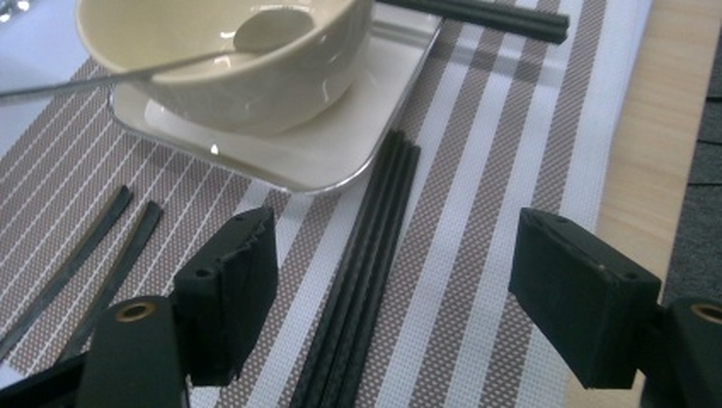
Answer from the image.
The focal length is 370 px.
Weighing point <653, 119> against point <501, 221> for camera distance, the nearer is point <501, 221>.
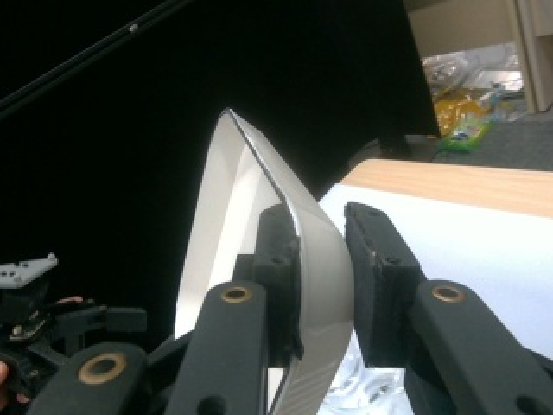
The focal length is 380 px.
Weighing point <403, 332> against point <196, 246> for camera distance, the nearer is point <403, 332>.
